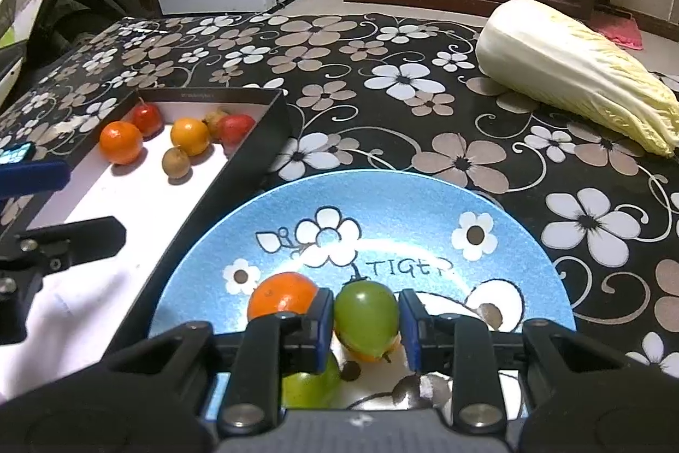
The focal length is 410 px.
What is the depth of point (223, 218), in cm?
22.6
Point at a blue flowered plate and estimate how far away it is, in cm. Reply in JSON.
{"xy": [397, 229], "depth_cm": 24.0}
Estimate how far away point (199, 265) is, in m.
0.213
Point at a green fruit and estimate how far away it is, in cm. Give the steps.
Position in the image: (364, 311)
Endpoints: (366, 280), (366, 356)
Size in pixels = 356 - 280 = 76 px
Actual size ≈ 2.7 cm
Distance = focal length · actual size / size in pixels = 410 · 2.7 / 76 = 14.6 cm
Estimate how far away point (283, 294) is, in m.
0.184
